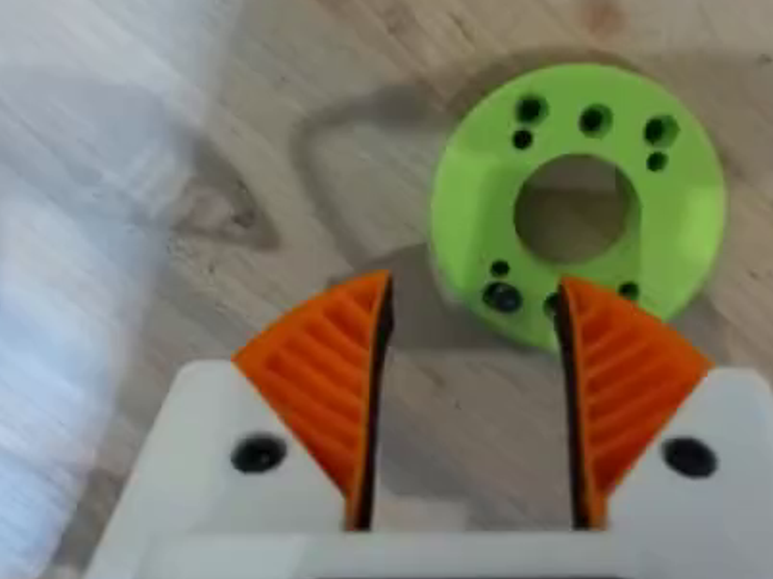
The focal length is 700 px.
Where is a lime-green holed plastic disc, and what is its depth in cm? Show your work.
Position in the image: (585, 106)
Endpoints: (431, 238), (718, 164)
Apparent size = √((718 − 431)² + (238 − 164)²) = 296 px
Real size ≈ 9.1 cm
Distance from the camera = focal length × real size / apparent size = 700 × 9.1 / 296 = 21.5 cm
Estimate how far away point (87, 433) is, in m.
0.26
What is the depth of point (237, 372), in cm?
16.2
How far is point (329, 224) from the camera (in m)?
0.24
